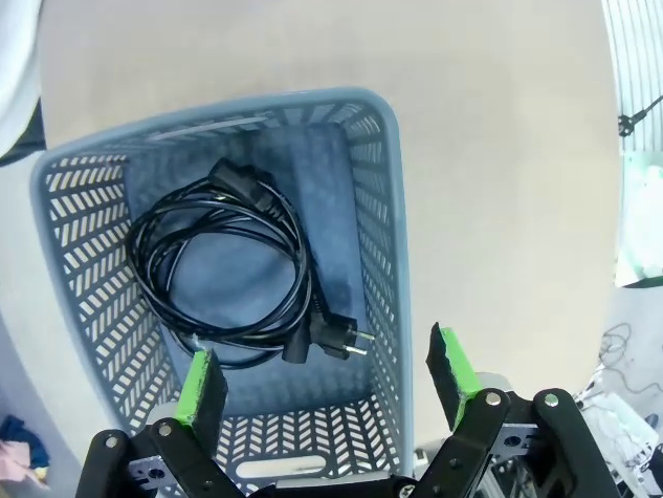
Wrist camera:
Point (134, 47) has a depth from the camera of 10.7 inches.
The depth of point (375, 381) is 14.2 inches.
Along the camera's viewing axis, point (603, 349) is 59.7 inches out.
In camera coordinates, point (586, 191) has a depth of 13.5 inches.
As for point (624, 109) and point (449, 352), the farther away is point (624, 109).
Along the camera's viewing axis, point (326, 228) is 13.0 inches out.
